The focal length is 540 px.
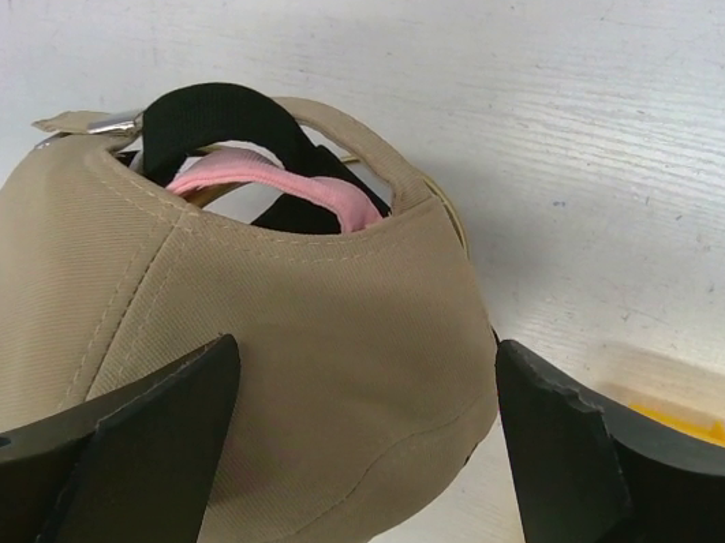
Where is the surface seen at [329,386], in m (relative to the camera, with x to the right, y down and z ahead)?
(-0.009, 0.033, 0.152)

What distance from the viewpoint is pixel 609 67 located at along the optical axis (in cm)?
29.5

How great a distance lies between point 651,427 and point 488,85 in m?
0.277

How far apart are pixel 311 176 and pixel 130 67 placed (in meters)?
0.347

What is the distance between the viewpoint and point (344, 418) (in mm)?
154

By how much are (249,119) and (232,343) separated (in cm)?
5.9

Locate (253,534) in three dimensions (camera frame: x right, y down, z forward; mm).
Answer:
(-30, 73, 146)

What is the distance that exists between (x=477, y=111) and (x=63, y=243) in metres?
0.254

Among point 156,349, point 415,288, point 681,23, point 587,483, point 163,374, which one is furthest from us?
point 681,23

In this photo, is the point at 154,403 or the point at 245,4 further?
the point at 245,4

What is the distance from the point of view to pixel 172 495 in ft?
0.347

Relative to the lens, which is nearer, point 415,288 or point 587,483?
point 587,483

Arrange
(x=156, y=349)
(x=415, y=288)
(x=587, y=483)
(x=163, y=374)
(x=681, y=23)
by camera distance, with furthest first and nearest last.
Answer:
(x=681, y=23) > (x=415, y=288) > (x=156, y=349) > (x=163, y=374) > (x=587, y=483)

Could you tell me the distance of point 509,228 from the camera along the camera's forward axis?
1.081 feet

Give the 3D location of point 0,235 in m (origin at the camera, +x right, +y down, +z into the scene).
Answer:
(-0.105, -0.010, 0.160)

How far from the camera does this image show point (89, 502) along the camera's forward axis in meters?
0.077

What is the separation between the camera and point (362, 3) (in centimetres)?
34.6

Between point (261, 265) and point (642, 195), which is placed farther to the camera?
point (642, 195)

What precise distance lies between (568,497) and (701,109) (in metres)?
0.272

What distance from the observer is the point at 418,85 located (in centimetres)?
33.9

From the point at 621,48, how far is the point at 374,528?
27.7 cm

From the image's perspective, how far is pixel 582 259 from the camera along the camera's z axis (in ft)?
1.032

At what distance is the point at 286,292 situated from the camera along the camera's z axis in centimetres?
14.7
